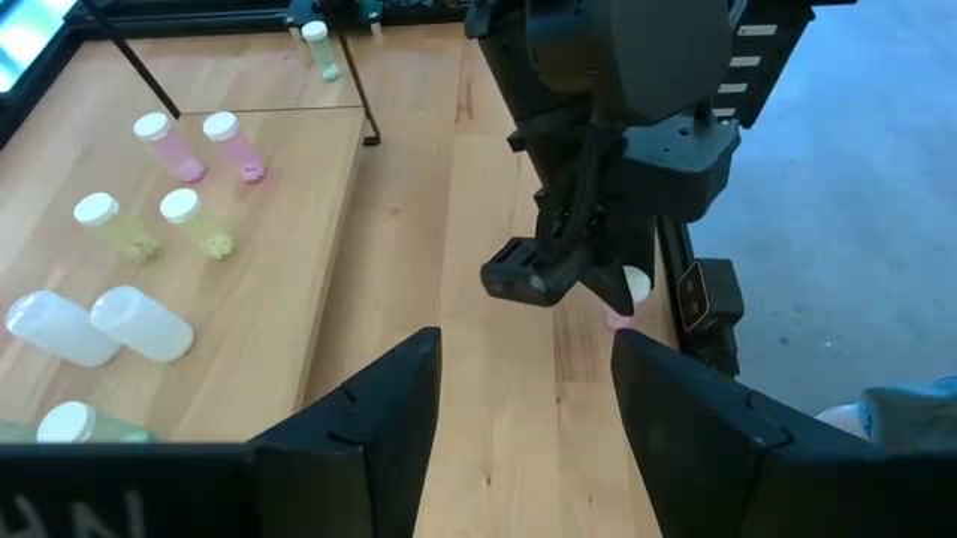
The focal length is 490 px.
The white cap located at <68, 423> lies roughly 296 mm from the fingertips.
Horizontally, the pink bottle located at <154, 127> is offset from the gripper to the left.
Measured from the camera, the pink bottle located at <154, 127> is 394 mm away.
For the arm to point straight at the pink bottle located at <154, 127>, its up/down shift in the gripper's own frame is 33 mm up.
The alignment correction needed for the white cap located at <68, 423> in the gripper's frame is 242 mm left and 115 mm down.
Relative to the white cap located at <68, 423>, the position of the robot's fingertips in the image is higher.
